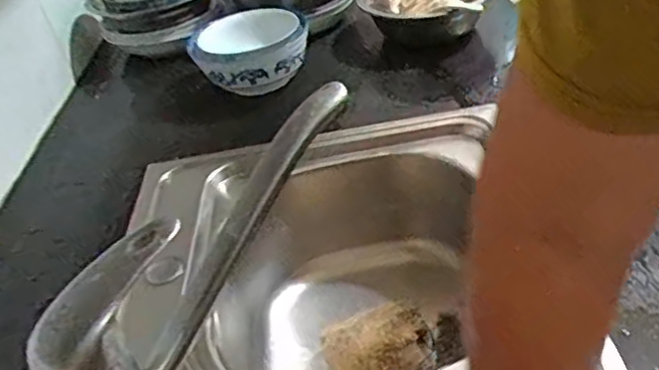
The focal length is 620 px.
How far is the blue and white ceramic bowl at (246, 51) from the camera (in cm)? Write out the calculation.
Opposite edges: (186, 48), (306, 48)
True span ≈ 15.6 cm
Span in the image = 306 - 186 = 120 px
Depth = focal length · true span / span in the image = 620 · 15.6 / 120 = 80.6 cm
